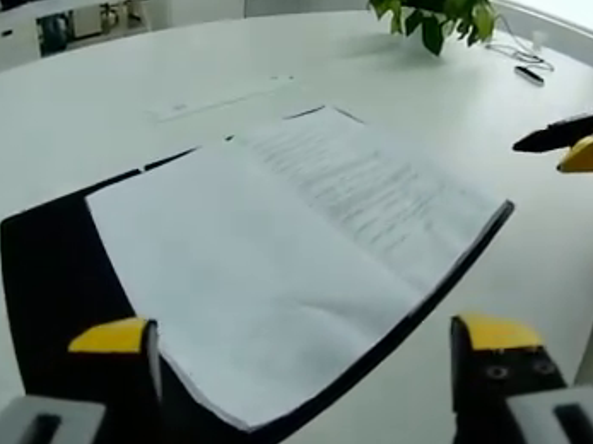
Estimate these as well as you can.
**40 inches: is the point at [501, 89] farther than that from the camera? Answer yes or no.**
No.

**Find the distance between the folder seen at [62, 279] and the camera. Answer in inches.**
Approximately 10.4 inches.

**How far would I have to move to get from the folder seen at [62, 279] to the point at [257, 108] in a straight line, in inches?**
Approximately 14.9 inches.

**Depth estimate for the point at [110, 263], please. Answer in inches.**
Approximately 11.3 inches.

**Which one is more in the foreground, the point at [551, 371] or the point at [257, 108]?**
The point at [551, 371].

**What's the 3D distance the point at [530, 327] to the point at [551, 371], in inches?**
Approximately 9.2 inches.

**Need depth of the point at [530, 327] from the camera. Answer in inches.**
Approximately 10.0 inches.

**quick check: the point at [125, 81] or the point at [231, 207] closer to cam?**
The point at [231, 207].

